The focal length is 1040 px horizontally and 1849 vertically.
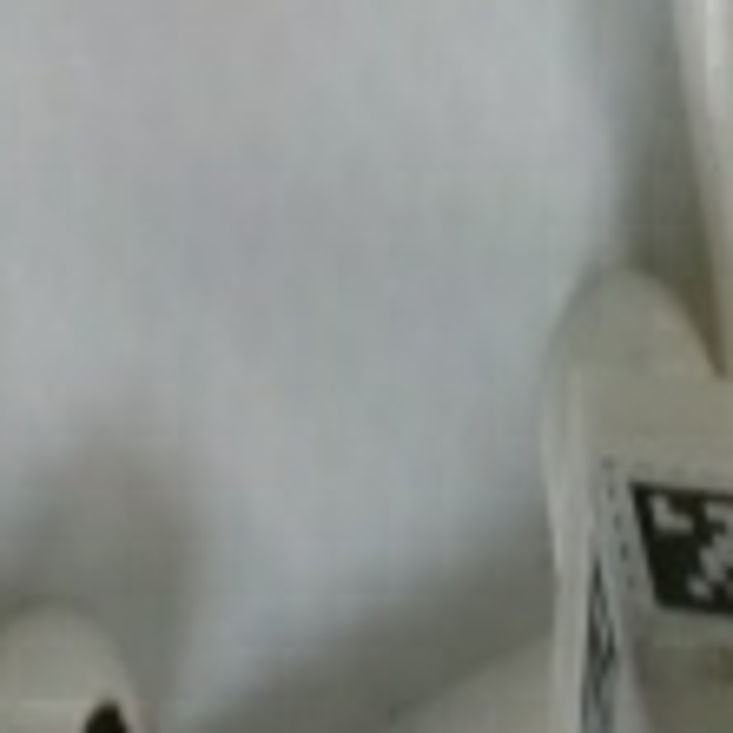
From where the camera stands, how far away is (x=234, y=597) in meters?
0.204

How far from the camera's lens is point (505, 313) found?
7.44 inches

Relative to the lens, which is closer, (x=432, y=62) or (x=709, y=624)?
(x=709, y=624)

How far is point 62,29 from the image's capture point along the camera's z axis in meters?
0.183

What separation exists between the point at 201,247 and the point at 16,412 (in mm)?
38

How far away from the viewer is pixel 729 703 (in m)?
0.115

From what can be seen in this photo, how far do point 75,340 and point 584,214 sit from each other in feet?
0.301

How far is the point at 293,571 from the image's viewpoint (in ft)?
0.664

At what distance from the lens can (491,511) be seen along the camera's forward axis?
19.7 cm

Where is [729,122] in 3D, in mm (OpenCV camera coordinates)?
(61, -23, 168)

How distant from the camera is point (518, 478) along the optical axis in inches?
7.71

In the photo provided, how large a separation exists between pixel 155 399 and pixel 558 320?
74 mm

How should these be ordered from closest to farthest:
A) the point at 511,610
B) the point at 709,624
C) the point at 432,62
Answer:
the point at 709,624 < the point at 432,62 < the point at 511,610

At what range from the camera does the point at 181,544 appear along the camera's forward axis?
20.3 centimetres

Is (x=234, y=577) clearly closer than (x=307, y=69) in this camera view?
No

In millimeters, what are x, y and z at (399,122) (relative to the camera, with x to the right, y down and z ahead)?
(6, -24, 183)

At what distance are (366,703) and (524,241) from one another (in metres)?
0.061

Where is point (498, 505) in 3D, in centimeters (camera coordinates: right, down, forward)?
(2.5, 1.5, 19.7)

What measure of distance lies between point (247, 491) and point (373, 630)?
0.028 m

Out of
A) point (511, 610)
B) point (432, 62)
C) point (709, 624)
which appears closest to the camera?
point (709, 624)

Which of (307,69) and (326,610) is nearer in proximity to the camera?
(307,69)

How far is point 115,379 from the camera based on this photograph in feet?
0.645

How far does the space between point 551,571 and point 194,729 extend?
7.1 centimetres
